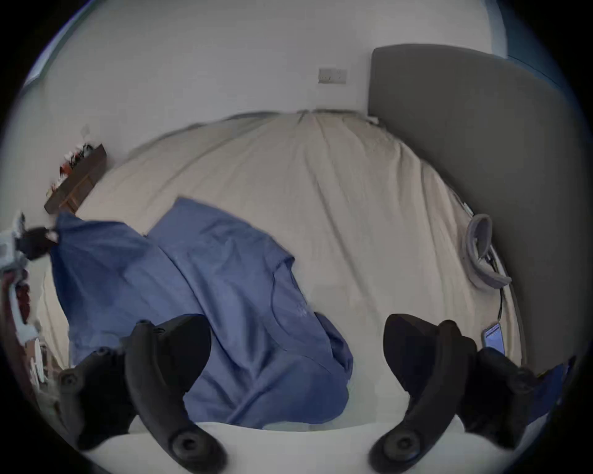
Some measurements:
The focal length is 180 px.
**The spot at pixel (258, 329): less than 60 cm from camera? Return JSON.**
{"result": true}

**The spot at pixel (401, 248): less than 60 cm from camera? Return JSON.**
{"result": true}

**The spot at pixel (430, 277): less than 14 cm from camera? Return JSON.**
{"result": false}

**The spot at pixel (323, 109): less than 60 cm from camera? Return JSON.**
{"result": false}

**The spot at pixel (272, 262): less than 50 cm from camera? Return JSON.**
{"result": true}

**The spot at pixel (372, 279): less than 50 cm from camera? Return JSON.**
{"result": true}

